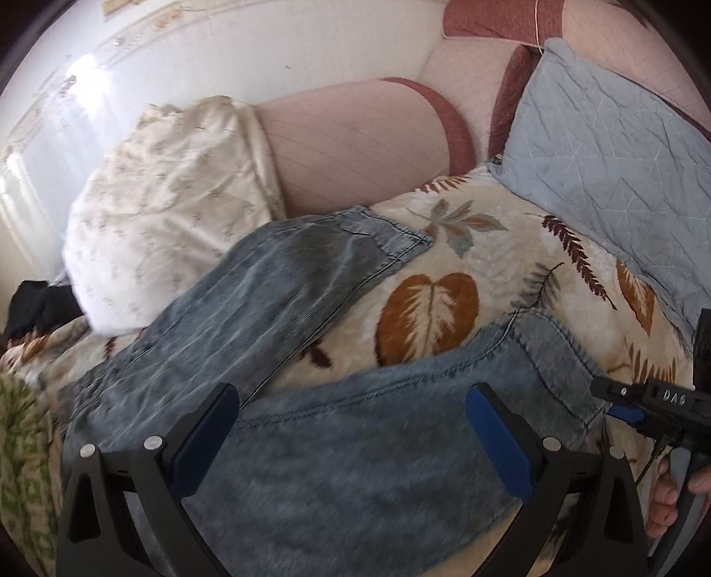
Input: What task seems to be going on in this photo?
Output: Someone seems to be using a hand-held gripper to handle or fold a piece of clothing on a bed.
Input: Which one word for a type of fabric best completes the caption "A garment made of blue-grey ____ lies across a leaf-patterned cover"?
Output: Denim
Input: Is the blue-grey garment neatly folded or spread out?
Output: It is spread out loosely, not neatly folded.
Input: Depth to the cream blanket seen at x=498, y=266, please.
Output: ~309 mm
